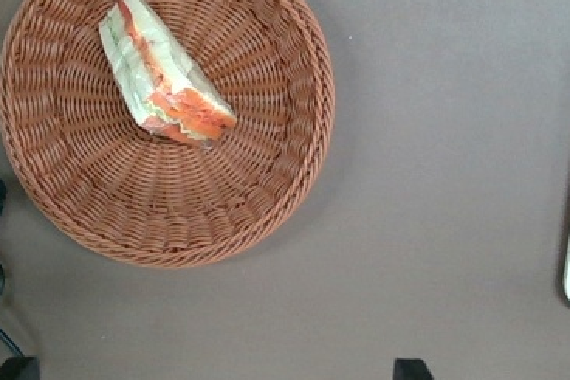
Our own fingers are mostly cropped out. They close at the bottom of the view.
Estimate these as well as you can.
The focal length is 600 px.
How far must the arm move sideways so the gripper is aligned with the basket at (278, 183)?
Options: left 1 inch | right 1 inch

right 1 inch

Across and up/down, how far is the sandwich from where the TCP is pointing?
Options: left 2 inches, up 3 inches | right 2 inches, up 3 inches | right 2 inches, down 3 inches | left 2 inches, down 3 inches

left 2 inches, up 3 inches

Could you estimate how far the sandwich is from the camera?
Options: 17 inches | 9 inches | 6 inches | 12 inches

17 inches

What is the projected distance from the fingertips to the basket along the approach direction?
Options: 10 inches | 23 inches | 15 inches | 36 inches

15 inches

